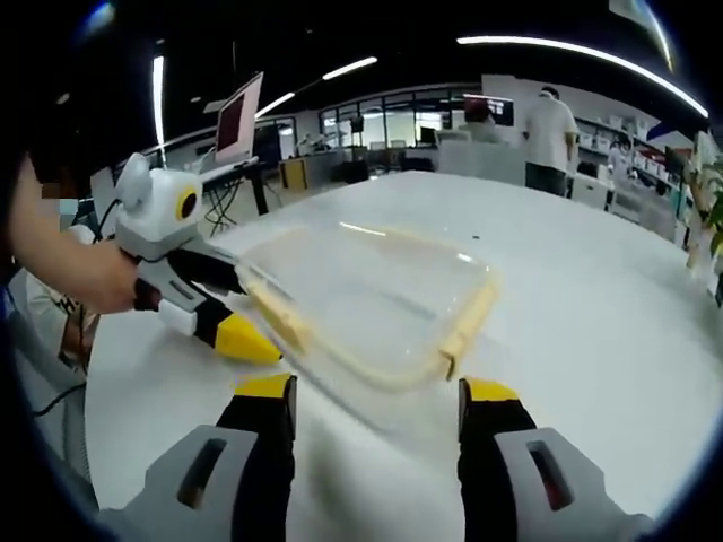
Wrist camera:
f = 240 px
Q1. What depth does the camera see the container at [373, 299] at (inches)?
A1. 8.5 inches

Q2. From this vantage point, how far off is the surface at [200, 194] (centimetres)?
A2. 16.0 centimetres

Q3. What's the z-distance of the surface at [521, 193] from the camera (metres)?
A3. 0.592 metres

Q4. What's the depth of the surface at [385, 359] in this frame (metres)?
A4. 0.165 metres

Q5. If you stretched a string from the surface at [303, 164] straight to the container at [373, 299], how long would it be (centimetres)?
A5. 465.9 centimetres

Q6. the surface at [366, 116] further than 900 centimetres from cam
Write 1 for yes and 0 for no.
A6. 0

